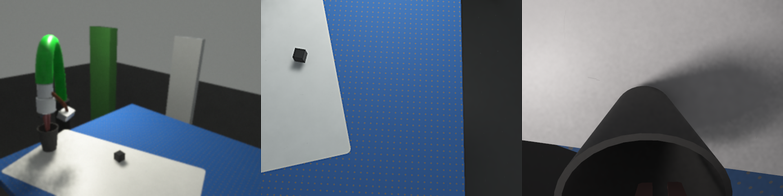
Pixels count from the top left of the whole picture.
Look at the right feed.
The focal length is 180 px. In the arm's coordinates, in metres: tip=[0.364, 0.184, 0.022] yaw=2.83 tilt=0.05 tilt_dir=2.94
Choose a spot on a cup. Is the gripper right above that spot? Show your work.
Cup: at (643, 156)
Going straight down, the gripper lands at: (652, 112)
Offset right in the picture ≈ -0.010 m
Offset up in the picture ≈ -0.031 m
Picture right, in the arm's axes = (cos(yaw), sin(yaw)) = (cos(2.83), sin(2.83)) = (-0.952, 0.307)
Picture up, in the arm's axes = (-sin(yaw), cos(yaw)) = (-0.307, -0.952)
Move = offset right × picture right + offset up × picture up = -0.010 × (-0.952, 0.307) + (-0.031) × (-0.307, -0.952) = (0.019, 0.026) m
Target = tip + move = (0.364, 0.184) + (0.019, 0.026) = (0.383, 0.210) m
Distance to move = √(0.019² + 0.026²) = 0.032 m
Lined up (within 0.02 m)? 0.032 ≥ 0.02, so no
